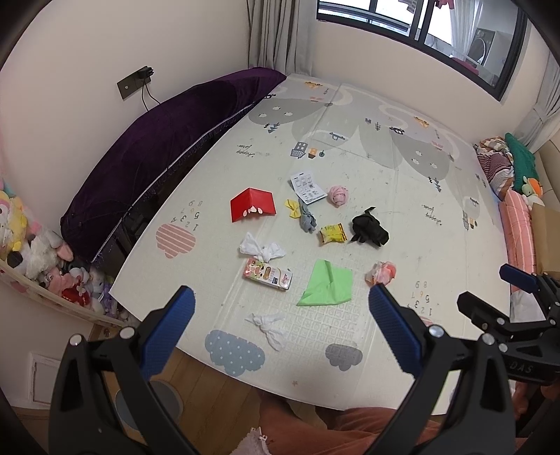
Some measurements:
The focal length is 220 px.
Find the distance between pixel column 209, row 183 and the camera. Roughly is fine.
About 75 centimeters

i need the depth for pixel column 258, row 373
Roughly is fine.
About 45 centimeters

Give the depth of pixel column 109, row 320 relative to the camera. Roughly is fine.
About 64 centimeters

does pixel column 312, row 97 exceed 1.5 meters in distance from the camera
No

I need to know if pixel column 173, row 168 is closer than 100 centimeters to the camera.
Yes

